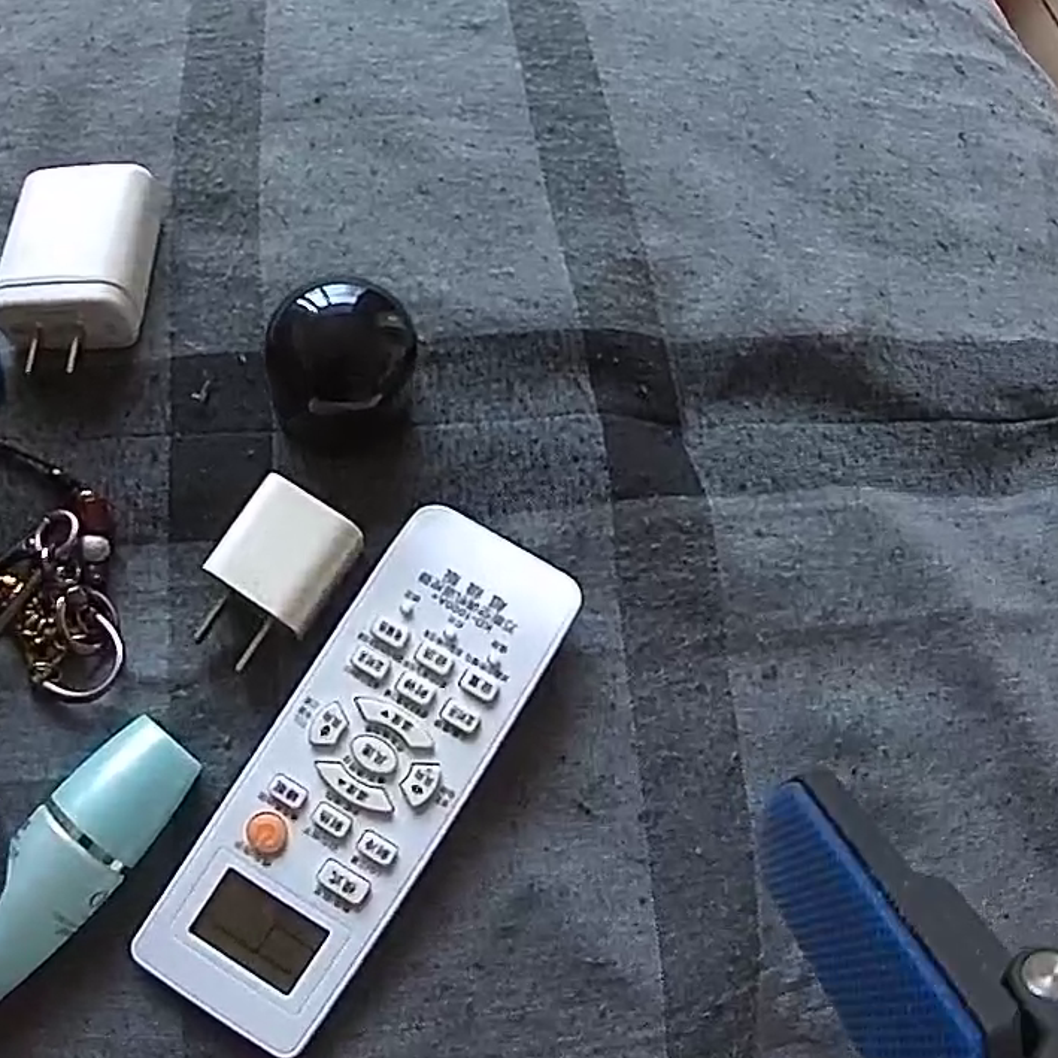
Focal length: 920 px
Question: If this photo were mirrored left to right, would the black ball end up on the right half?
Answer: Yes.

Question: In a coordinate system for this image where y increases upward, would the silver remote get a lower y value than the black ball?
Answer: Yes.

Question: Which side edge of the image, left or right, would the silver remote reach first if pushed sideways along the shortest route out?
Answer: Left.

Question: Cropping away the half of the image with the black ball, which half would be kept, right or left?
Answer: Right.

